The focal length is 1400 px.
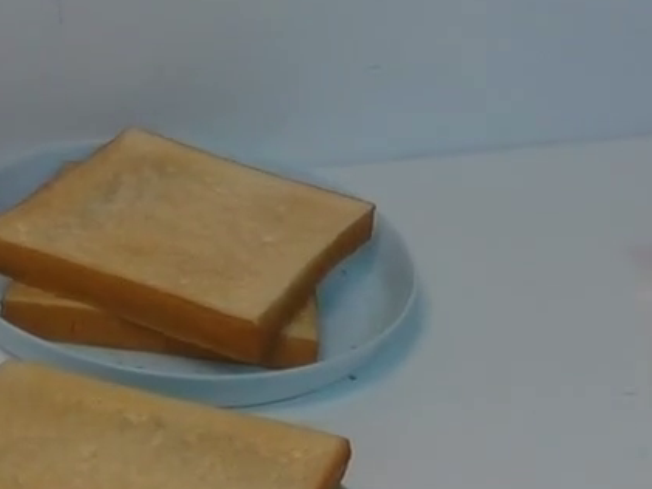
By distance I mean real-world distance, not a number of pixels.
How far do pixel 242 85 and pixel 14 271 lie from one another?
0.180 m

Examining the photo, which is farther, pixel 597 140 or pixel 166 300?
pixel 597 140

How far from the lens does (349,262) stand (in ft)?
1.972

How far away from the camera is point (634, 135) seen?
799 mm

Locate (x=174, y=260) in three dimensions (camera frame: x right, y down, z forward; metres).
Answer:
(-0.056, 0.006, 0.522)

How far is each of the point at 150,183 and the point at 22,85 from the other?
0.266ft

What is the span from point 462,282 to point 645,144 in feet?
0.759

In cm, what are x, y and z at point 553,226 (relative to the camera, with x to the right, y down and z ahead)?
(11.5, -0.9, 70.5)

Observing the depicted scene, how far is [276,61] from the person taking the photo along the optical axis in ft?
2.174

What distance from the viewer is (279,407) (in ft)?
1.708

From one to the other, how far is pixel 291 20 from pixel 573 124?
0.625 feet

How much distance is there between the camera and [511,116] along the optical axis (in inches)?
29.24

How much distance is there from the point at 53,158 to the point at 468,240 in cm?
20.0

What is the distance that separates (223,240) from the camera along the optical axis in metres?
0.541

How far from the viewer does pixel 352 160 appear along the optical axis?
714 mm

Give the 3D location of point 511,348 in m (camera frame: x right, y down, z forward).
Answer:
(0.080, 0.045, 0.596)

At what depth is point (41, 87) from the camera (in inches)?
24.16

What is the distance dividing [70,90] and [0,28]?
0.041 metres

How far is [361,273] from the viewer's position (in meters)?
0.599

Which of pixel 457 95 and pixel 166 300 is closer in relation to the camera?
pixel 166 300
